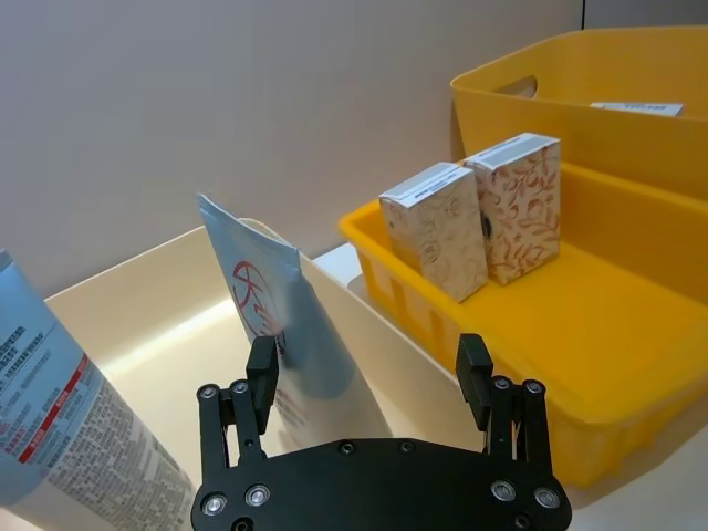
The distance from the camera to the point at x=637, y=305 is 11.9 inches.
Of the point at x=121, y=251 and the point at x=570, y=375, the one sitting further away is the point at x=121, y=251.
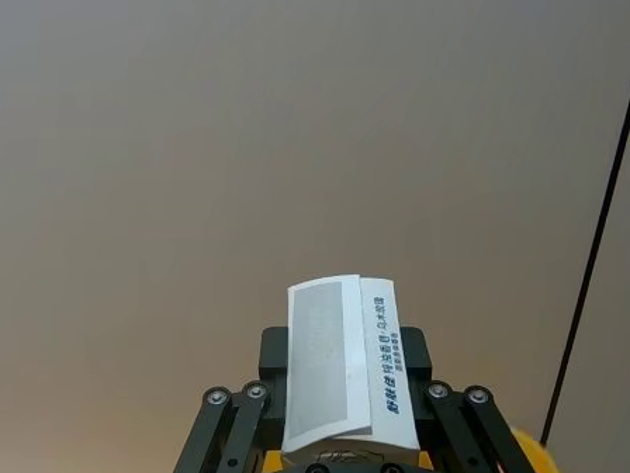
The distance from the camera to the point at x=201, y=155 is 12.3 inches.
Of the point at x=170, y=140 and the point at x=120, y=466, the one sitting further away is the point at x=120, y=466.
